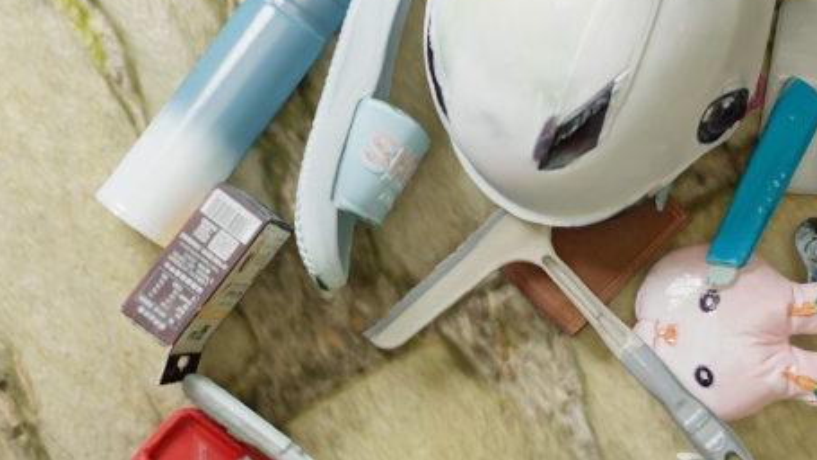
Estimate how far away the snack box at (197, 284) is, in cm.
107.9
